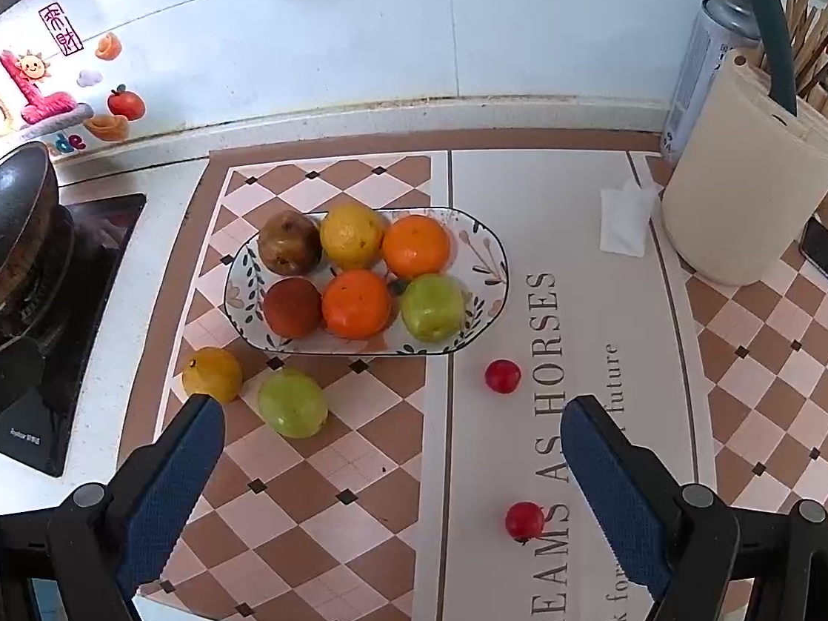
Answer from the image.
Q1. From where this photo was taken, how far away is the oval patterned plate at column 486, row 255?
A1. 43.5 centimeters

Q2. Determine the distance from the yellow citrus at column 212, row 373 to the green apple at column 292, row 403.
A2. 8.3 centimeters

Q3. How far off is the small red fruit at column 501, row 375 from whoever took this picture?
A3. 37.1 centimeters

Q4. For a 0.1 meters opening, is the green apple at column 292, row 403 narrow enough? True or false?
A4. true

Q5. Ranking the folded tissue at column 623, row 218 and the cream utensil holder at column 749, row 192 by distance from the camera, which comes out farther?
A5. the folded tissue

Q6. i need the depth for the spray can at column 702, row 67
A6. 35.8 centimeters

